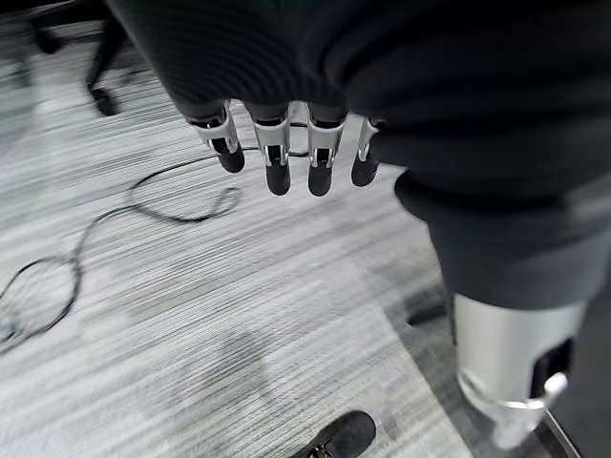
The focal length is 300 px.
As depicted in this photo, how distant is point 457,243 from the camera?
0.07 metres

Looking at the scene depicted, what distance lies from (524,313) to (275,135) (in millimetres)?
122

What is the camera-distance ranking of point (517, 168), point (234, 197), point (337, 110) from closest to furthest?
point (517, 168) → point (337, 110) → point (234, 197)

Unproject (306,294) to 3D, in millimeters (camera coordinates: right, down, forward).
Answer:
(-9, 105, 656)

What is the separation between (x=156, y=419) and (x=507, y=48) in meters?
0.67

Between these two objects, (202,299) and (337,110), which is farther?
(202,299)

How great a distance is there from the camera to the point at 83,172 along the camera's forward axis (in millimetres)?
715

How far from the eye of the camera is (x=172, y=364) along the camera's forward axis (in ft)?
1.88

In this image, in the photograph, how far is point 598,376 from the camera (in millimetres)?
315

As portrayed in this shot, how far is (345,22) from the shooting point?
0.171ft

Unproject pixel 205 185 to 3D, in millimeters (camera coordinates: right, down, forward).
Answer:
(-259, -151, 739)

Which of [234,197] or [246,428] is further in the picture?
[234,197]

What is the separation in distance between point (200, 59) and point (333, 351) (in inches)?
24.07

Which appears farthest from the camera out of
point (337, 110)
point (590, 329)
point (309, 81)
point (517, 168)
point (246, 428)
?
point (246, 428)

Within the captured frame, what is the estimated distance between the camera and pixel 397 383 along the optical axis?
60.5cm

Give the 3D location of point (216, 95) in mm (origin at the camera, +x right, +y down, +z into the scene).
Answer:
(-25, -41, 81)

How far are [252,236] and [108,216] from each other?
32.2 cm

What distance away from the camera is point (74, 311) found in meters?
0.59

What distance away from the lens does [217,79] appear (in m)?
0.07

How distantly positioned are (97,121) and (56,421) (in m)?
0.68

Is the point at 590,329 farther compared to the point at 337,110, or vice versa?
the point at 590,329

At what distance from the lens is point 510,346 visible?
8.9cm

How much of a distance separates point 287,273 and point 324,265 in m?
0.09
